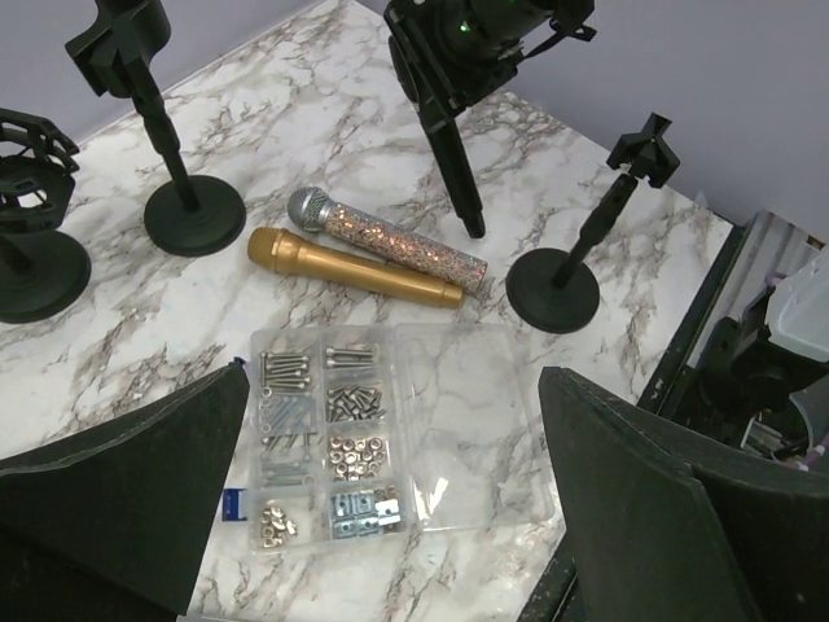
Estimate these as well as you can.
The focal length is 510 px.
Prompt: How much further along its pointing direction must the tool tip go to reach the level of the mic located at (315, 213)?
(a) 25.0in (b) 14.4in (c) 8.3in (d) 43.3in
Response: (b) 14.4in

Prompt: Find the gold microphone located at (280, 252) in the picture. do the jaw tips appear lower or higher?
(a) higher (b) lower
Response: (b) lower

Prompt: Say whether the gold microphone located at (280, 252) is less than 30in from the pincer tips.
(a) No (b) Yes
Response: (b) Yes

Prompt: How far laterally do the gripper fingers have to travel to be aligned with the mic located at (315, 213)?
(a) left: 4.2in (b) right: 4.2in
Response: (a) left: 4.2in

